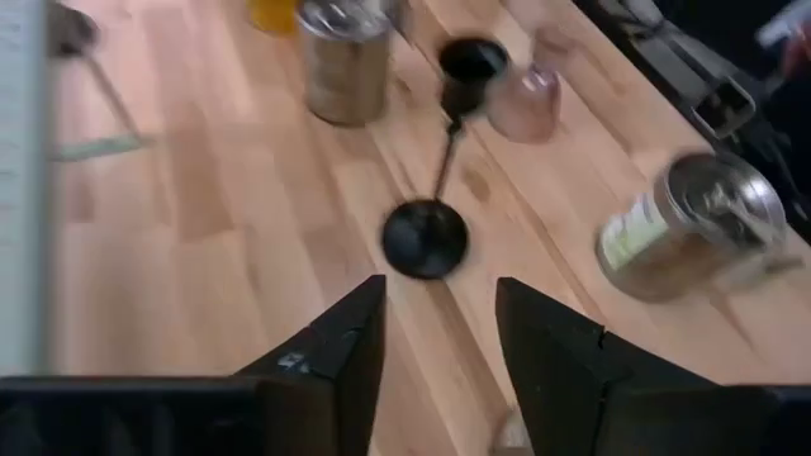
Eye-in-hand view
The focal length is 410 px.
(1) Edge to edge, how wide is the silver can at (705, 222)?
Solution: 7.9cm
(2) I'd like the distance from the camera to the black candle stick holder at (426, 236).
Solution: 31.3cm
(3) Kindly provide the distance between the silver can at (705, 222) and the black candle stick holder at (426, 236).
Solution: 17.9cm
